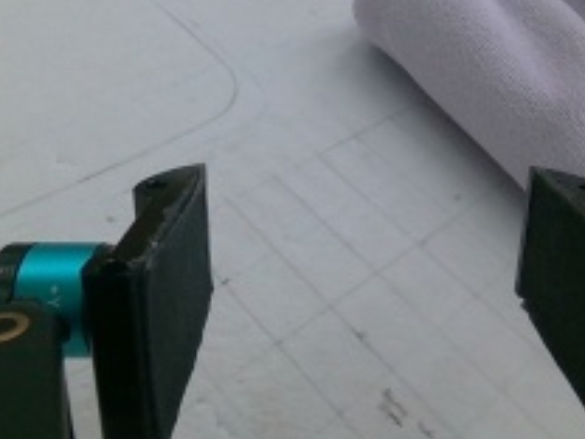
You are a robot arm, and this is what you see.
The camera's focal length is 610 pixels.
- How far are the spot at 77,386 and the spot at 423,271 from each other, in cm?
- about 10.3cm
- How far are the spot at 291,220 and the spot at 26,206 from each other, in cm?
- about 7.9cm
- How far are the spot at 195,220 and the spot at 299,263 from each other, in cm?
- about 9.1cm
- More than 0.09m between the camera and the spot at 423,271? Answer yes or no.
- yes
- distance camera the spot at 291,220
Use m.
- about 0.194m
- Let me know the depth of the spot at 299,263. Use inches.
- about 7.2in
